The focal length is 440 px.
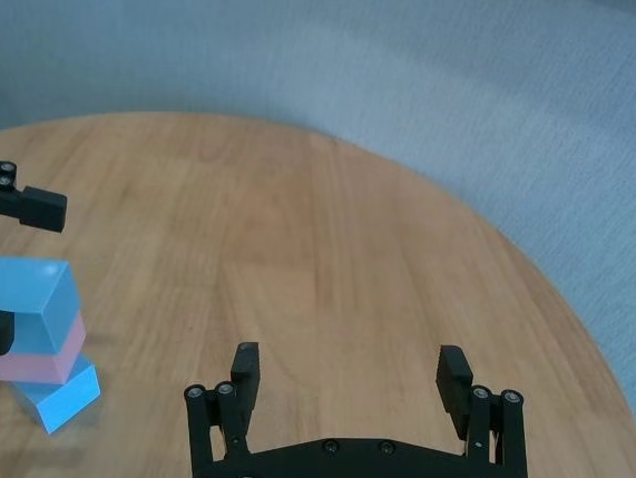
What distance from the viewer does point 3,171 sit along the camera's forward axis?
0.195 metres

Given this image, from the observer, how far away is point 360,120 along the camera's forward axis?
0.517 m

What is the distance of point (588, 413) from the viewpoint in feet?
0.991

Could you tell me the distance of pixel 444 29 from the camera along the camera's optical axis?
1.402ft

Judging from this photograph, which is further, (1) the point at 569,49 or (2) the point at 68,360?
(1) the point at 569,49

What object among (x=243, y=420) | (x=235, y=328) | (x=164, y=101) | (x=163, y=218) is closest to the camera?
(x=243, y=420)

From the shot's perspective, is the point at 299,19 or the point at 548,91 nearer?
the point at 548,91

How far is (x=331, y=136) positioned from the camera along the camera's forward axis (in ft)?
1.775

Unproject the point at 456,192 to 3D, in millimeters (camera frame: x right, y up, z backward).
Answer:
(160, 54, -509)

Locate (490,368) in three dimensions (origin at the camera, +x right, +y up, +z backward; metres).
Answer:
(0.124, -0.093, -0.315)

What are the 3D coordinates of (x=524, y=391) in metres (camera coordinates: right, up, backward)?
(0.145, -0.107, -0.306)

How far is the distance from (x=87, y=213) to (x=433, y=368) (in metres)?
0.292

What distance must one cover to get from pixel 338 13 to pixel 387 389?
0.382 meters

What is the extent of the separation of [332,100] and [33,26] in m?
0.501

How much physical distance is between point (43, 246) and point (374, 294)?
0.817 ft

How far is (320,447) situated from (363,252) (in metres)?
0.280

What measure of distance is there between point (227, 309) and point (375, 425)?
4.92 inches

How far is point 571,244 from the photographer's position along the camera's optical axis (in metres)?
0.480

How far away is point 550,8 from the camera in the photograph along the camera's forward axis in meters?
0.382

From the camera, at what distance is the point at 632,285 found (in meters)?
0.474

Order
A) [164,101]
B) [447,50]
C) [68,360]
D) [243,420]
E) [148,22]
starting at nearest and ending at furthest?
[243,420]
[68,360]
[447,50]
[148,22]
[164,101]

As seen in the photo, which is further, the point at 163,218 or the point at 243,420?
the point at 163,218

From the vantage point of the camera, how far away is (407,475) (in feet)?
0.343
